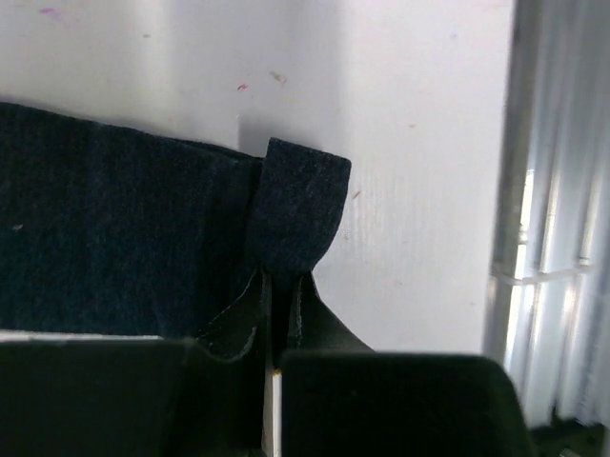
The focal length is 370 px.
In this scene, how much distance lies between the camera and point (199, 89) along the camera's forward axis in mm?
136

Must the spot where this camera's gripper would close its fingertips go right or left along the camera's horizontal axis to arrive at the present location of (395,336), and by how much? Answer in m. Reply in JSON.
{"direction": "right", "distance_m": 0.052}

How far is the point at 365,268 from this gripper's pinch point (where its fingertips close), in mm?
42

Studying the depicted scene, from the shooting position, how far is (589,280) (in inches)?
8.44

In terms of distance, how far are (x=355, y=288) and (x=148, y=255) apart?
0.301 feet

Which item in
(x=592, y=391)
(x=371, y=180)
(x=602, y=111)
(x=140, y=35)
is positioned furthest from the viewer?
(x=592, y=391)

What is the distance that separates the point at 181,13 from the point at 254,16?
26 mm

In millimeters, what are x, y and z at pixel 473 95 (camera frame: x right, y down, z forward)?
(77, -61, 168)

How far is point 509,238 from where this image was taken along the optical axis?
19.3 centimetres

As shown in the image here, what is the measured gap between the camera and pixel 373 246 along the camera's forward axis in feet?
0.563

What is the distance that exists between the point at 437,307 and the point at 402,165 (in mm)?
77

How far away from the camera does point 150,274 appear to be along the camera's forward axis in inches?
5.41

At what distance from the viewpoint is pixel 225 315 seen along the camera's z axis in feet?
0.309

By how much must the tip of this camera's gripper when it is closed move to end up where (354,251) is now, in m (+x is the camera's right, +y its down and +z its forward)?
(0.029, -0.008, 0.020)

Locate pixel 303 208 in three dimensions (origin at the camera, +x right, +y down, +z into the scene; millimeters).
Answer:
(0, -8, 133)

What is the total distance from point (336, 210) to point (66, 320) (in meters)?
0.106

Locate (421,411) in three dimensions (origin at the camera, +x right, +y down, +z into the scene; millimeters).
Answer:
(10, 15, 30)

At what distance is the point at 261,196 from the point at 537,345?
191mm

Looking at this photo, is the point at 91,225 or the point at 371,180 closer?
the point at 91,225

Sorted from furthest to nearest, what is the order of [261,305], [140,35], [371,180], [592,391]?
[592,391], [371,180], [140,35], [261,305]

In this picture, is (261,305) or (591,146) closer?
(261,305)

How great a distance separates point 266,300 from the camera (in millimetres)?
106

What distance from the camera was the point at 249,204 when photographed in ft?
0.458

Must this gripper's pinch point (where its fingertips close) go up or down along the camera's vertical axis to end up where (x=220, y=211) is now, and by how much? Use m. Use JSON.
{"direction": "up", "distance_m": 0.025}

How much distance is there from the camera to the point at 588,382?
0.771ft

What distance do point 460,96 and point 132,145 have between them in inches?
5.45

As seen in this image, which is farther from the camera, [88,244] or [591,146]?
[591,146]
